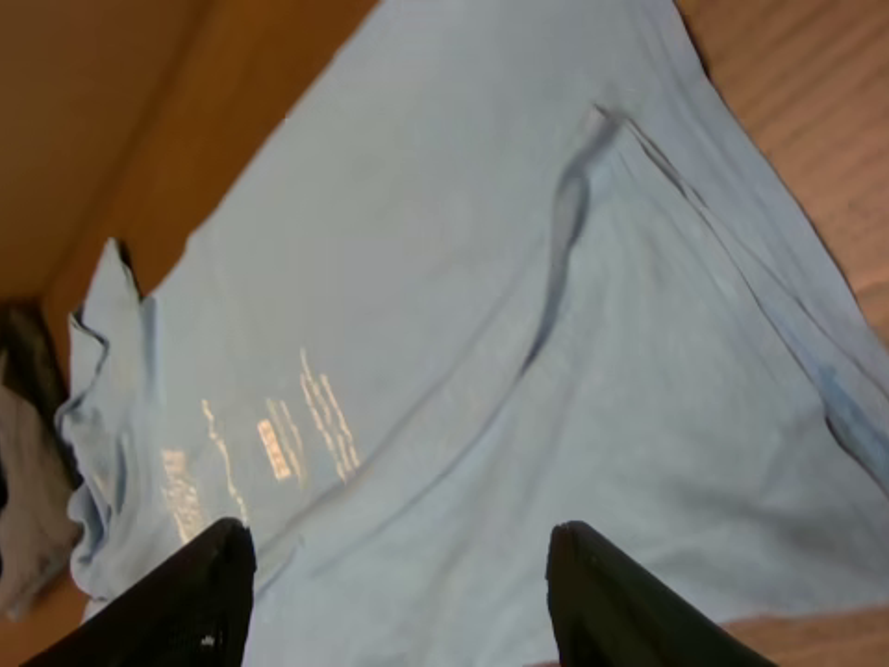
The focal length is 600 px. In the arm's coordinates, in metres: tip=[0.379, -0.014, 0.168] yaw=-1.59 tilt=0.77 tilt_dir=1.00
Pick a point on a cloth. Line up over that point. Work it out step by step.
Cloth: at (500, 330)
Where the gripper would land: (694, 404)
Gap right in the picture ~ -0.088 m
Gap up in the picture ~ 0.025 m
Picture right, in the arm's axes = (cos(yaw), sin(yaw)) = (cos(-1.59), sin(-1.59)) = (-0.019, -1.000)
Picture up, in the arm's axes = (-sin(yaw), cos(yaw)) = (1.000, -0.019)
Move = gap right * picture right + gap up * picture up = -0.088 * (-0.019, -1.000) + 0.025 * (1.000, -0.019) = (0.027, 0.088) m
Target = tip + move = (0.379, -0.014) + (0.027, 0.088) = (0.406, 0.074) m
Length of the move = sqrt(0.027**2 + 0.088**2) = 0.092 m
Lined up before moving (within 0.02 m)? 0.092 >= 0.02, so no
